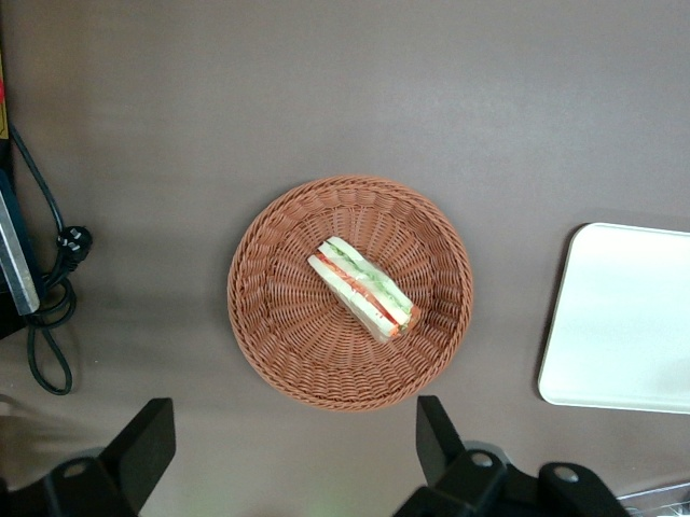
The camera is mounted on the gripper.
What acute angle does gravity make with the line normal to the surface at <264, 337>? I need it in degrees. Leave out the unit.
60
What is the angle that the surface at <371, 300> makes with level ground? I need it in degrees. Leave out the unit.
49
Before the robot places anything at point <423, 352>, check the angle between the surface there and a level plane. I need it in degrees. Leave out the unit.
51
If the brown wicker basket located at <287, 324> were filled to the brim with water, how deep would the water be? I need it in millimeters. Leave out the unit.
42
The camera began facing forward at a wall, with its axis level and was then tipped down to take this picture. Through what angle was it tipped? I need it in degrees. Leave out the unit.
78
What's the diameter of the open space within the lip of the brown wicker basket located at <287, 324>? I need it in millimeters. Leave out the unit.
274
